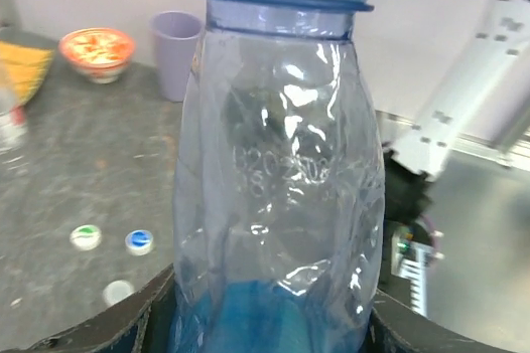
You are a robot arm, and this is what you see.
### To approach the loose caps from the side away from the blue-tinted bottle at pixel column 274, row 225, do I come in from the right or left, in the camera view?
left

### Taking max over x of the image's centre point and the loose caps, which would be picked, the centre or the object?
the centre

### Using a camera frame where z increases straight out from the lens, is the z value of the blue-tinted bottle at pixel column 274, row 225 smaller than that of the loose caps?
yes

